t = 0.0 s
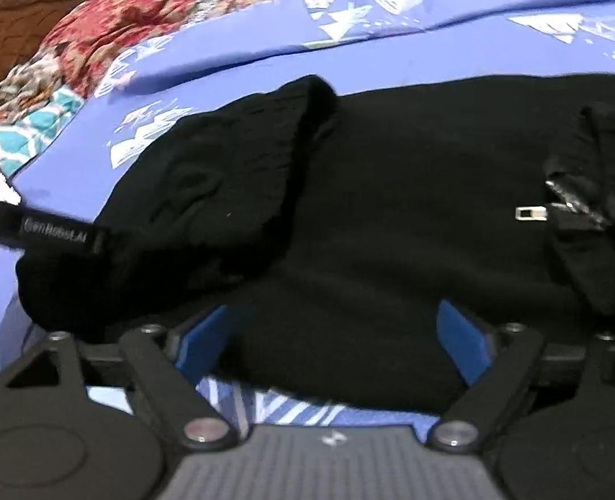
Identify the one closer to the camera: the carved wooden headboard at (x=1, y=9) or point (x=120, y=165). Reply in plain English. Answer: The closer one is point (x=120, y=165).
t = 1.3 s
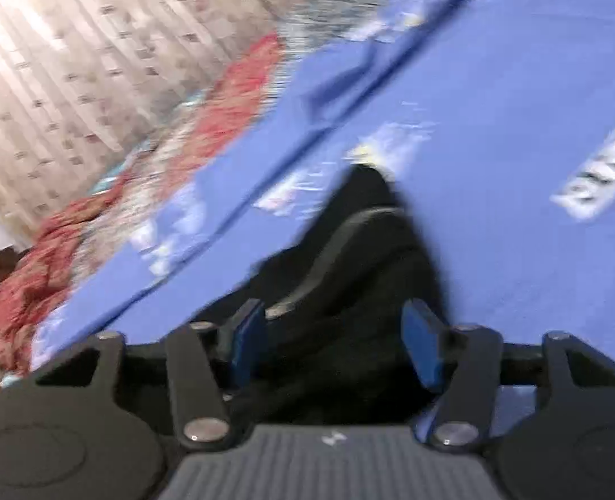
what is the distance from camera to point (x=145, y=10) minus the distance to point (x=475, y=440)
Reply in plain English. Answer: Roughly 1.125m farther from the camera.
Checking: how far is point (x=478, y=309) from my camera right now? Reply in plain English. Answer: Close to 0.189m.
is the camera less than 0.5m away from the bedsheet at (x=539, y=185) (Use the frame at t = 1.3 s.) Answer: Yes
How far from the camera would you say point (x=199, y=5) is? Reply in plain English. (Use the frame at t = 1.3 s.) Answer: About 1.193m from the camera.
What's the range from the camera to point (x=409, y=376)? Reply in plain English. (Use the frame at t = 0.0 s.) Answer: Close to 0.125m.
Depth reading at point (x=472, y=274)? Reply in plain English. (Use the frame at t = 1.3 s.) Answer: That's 0.206m.
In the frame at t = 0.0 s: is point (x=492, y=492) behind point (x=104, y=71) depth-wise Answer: No
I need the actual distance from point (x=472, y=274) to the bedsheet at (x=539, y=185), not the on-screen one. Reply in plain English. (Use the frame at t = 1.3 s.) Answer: Roughly 0.063m.
